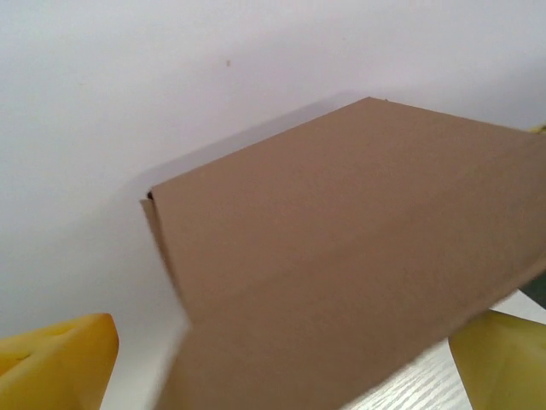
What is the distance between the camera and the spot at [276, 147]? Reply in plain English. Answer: It's 7.6 inches away.
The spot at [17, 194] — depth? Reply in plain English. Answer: 7.7 inches, roughly.
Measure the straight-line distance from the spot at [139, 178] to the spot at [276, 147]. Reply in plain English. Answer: Somewhere around 3.5 inches.
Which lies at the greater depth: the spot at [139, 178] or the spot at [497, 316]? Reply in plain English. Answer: It would be the spot at [139, 178].
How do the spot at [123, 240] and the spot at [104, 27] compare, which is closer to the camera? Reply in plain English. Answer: The spot at [123, 240] is nearer.
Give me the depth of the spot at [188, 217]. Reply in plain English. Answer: Around 6.0 inches.
